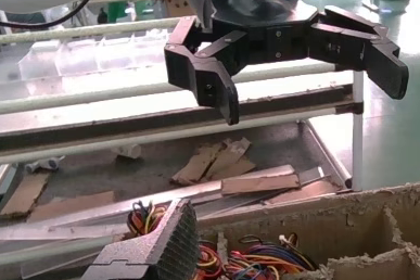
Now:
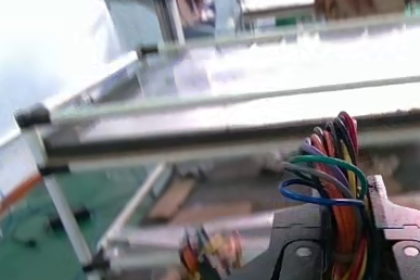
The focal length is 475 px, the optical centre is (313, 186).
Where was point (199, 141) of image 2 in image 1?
[64, 136]
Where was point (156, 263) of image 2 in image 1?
[23, 259]
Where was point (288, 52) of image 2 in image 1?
[139, 45]
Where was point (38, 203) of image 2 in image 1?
out of view
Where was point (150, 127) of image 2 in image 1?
[9, 125]
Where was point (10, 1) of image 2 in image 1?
out of view
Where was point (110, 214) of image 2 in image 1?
out of view
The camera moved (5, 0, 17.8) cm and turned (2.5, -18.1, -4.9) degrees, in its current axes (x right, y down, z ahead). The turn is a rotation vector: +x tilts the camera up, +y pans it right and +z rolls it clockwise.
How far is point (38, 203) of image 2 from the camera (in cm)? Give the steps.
In image 1: out of view, so can't triangulate
Depth ≈ 286.7 cm
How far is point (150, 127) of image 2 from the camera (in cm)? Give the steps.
In image 1: (9, 125)
Lens distortion: too large to triangulate
Depth ≈ 105.0 cm
